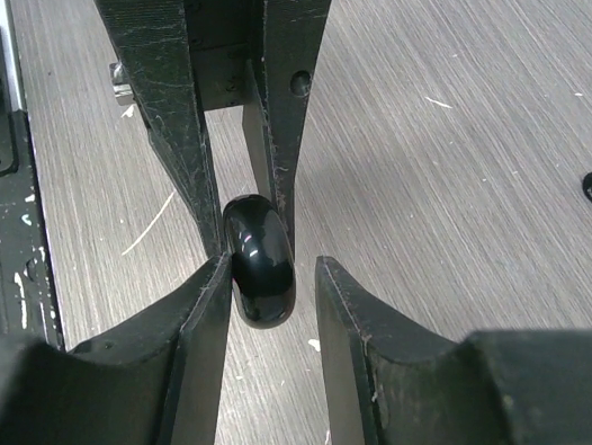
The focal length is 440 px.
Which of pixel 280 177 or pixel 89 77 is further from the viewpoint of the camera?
pixel 89 77

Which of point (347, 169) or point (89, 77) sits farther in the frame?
point (89, 77)

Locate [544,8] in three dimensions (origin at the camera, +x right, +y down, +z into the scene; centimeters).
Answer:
(24.1, -20.8, 42.9)

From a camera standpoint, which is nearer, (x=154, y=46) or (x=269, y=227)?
(x=154, y=46)

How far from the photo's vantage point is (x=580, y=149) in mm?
379

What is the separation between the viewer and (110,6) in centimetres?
10.8

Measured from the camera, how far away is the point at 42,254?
377 millimetres

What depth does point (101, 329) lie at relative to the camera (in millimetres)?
354

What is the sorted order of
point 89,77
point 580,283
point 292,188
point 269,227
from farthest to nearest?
point 89,77 → point 580,283 → point 292,188 → point 269,227

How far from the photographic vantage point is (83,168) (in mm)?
403

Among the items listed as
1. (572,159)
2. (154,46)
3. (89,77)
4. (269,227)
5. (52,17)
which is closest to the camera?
(154,46)

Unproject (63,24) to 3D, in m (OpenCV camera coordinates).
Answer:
(-0.253, -0.215, 0.462)

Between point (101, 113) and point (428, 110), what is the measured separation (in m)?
0.310

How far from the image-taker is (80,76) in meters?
0.438

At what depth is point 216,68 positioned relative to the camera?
167mm

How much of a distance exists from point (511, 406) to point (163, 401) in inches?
1.86

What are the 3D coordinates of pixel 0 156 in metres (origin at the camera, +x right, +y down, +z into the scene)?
(-0.278, -0.063, 0.402)

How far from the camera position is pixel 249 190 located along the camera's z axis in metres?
0.386

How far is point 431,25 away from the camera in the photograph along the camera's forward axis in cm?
43.0

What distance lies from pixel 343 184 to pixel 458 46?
0.592 ft

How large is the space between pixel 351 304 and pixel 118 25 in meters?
0.093

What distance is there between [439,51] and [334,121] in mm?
125

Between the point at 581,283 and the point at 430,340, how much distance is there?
1.085 ft
